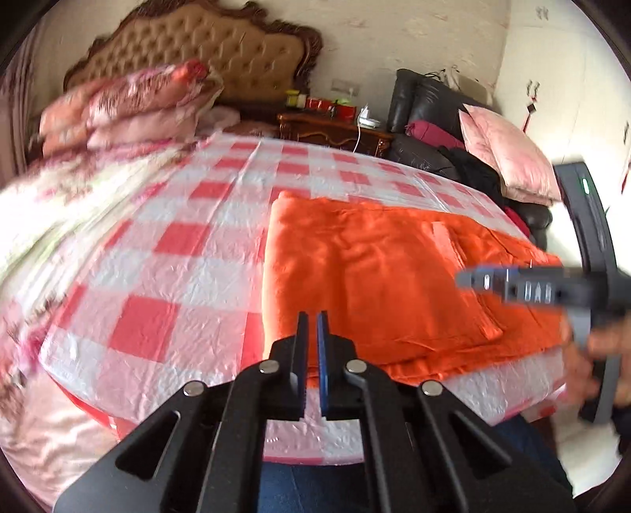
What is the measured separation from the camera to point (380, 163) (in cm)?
55.8

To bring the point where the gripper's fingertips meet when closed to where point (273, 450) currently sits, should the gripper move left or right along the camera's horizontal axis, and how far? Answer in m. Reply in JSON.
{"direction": "left", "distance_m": 0.025}

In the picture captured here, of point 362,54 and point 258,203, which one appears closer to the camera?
point 258,203

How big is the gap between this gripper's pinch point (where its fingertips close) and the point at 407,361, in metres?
0.086

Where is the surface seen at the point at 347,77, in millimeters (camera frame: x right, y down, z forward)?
(220, -1216, 1299)

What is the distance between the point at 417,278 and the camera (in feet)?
0.733

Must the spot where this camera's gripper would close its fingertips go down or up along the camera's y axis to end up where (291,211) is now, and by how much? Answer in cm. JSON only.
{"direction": "up", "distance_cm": 8.7}

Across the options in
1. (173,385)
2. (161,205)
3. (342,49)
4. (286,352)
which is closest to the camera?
(286,352)

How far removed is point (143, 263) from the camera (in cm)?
19.8

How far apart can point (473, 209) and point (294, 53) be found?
141.4 centimetres

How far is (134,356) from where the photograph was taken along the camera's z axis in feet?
0.434

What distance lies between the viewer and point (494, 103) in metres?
1.155

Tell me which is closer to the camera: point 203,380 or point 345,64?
point 203,380

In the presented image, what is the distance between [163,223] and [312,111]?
124.7cm

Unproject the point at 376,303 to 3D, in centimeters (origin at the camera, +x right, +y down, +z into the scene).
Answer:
(5.1, 3.8, 19.6)

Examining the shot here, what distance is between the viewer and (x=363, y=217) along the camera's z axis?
0.950 ft

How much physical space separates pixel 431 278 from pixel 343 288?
9.6 cm

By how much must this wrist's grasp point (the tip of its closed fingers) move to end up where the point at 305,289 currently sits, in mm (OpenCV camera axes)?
(-7, -10, 59)

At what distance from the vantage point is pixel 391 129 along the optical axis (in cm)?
125.3

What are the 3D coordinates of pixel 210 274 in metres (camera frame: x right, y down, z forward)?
(-0.096, 0.015, 0.207)

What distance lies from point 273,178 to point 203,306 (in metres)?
0.262

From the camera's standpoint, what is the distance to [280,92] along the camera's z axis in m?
1.274

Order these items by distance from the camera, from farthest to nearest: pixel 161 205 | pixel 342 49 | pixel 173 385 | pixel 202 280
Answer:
pixel 342 49 > pixel 161 205 > pixel 202 280 > pixel 173 385

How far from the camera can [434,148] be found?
3.094 feet

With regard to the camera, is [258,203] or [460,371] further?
[258,203]

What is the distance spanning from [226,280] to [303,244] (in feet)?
0.262

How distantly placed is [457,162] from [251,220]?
0.930 meters
